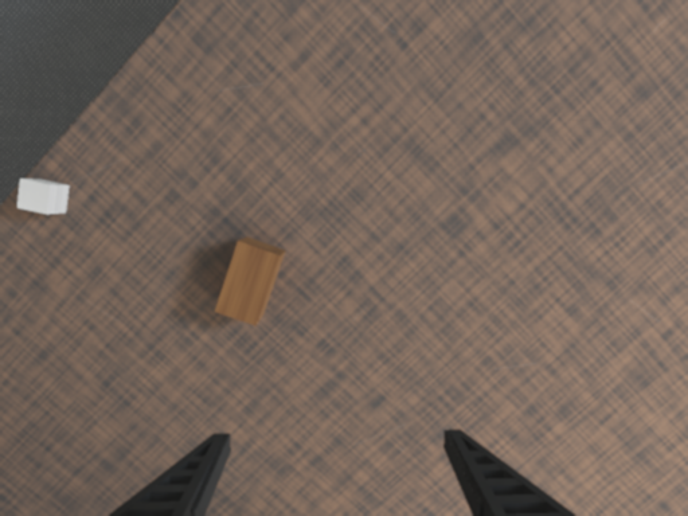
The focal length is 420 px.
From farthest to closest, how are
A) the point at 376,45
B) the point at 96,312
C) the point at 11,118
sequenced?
the point at 11,118
the point at 96,312
the point at 376,45

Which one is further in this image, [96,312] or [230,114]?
[96,312]

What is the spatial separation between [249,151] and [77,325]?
22.2 cm

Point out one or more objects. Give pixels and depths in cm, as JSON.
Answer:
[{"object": "cube", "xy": [42, 196], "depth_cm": 33.8}, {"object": "block", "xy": [250, 280], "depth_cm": 34.0}]

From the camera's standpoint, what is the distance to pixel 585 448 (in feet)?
1.31

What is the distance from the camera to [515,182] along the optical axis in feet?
1.19

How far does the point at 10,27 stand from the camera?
967 millimetres

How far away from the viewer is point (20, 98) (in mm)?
990

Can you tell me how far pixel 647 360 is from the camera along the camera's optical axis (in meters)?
0.39

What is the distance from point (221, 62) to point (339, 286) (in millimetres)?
212

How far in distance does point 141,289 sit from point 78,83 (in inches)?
34.29

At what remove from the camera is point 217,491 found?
404mm

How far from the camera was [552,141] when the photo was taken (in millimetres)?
356

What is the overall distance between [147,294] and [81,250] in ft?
0.22

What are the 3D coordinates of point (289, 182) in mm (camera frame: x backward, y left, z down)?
(-361, 47, -65)

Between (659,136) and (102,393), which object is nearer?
(659,136)

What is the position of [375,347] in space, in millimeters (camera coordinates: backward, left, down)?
(-383, -29, 81)

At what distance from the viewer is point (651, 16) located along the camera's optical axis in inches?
13.45
